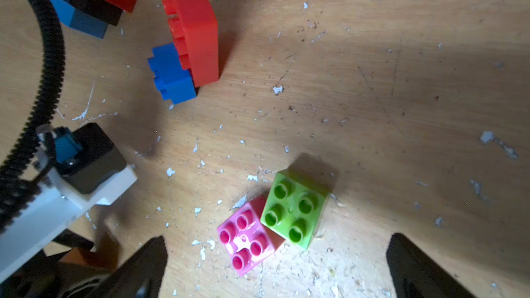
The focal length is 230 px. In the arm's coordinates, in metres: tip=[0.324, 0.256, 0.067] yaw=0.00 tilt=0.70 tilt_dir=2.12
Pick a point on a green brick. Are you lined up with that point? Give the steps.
Green brick: pixel (298, 197)
Spot straight below the gripper: (298, 221)
Gap right in the picture ≈ -0.001 m
Gap up in the picture ≈ 0.012 m
Picture right, in the arm's axes = (cos(yaw), sin(yaw)) = (cos(0.00), sin(0.00)) = (1.000, 0.000)
Picture up, in the arm's axes = (-sin(yaw), cos(yaw)) = (0.000, 1.000)
Move = gap right · picture right + gap up · picture up = -0.001 · (1.000, 0.000) + 0.012 · (0.000, 1.000) = (-0.001, 0.012) m
Goal = tip + move = (0.324, 0.256) + (-0.001, 0.012) = (0.323, 0.268) m
Length of the move = √((-0.001)² + 0.012²) = 0.012 m
Lined up (within 0.02 m)? 0.012 < 0.02, so yes
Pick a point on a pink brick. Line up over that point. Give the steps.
Pink brick: pixel (249, 241)
Spot straight below the gripper: (298, 221)
Gap right in the picture ≈ -0.033 m
Gap up in the picture ≈ -0.015 m
Picture right, in the arm's axes = (cos(yaw), sin(yaw)) = (cos(0.00), sin(0.00)) = (1.000, 0.000)
Picture up, in the arm's axes = (-sin(yaw), cos(yaw)) = (0.000, 1.000)
Move = gap right · picture right + gap up · picture up = -0.033 · (1.000, 0.000) + (-0.015) · (0.000, 1.000) = (-0.033, -0.015) m
Goal = tip + move = (0.324, 0.256) + (-0.033, -0.015) = (0.291, 0.241) m
Length of the move = √((-0.033)² + (-0.015)²) = 0.036 m
Lined up before moving (within 0.02 m)? 0.036 ≥ 0.02, so no
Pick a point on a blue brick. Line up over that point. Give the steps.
Blue brick: pixel (173, 80)
Spot straight below the gripper: (298, 221)
Gap right in the picture ≈ -0.087 m
Gap up in the picture ≈ 0.081 m
Picture right, in the arm's axes = (cos(yaw), sin(yaw)) = (cos(0.00), sin(0.00)) = (1.000, 0.000)
Picture up, in the arm's axes = (-sin(yaw), cos(yaw)) = (0.000, 1.000)
Move = gap right · picture right + gap up · picture up = -0.087 · (1.000, 0.000) + 0.081 · (0.000, 1.000) = (-0.087, 0.081) m
Goal = tip + move = (0.324, 0.256) + (-0.087, 0.081) = (0.237, 0.337) m
Length of the move = √((-0.087)² + 0.081²) = 0.119 m
Lined up before moving (within 0.02 m)? 0.119 ≥ 0.02, so no
